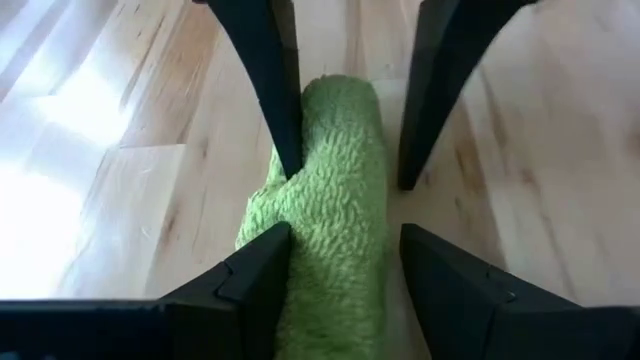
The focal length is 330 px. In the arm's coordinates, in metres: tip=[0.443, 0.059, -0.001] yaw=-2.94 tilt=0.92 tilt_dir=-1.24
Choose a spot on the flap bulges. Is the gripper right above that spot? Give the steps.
Flap bulges: pixel (326, 236)
Spot straight below the gripper: (352, 239)
Gap right in the picture ≈ -0.007 m
Gap up in the picture ≈ -0.004 m
Picture right, in the arm's axes = (cos(yaw), sin(yaw)) = (cos(-2.94), sin(-2.94)) = (-0.980, -0.200)
Picture up, in the arm's axes = (-sin(yaw), cos(yaw)) = (0.200, -0.980)
Move = gap right × picture right + gap up × picture up = -0.007 × (-0.980, -0.200) + (-0.004) × (0.200, -0.980) = (0.006, 0.005) m
Goal = tip + move = (0.443, 0.059) + (0.006, 0.005) = (0.449, 0.064) m
Length of the move = √(0.006² + 0.005²) = 0.008 m
Lined up (within 0.02 m)? 0.008 < 0.02, so yes
